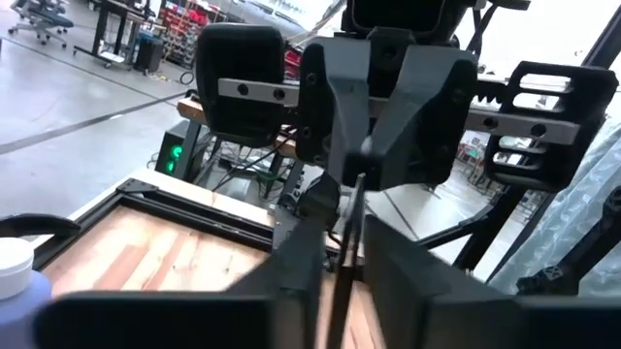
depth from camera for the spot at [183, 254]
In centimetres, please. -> Around 54.5 centimetres.
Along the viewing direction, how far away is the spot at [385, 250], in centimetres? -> Around 7.8 centimetres.
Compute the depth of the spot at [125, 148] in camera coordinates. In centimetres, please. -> Around 277.0 centimetres.
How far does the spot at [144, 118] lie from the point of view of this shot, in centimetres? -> Around 361.7 centimetres.
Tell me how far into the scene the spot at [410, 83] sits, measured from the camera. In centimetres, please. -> Around 12.8 centimetres.
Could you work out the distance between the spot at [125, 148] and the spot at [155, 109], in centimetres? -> Around 154.8 centimetres.
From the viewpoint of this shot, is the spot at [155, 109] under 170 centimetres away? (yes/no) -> No.
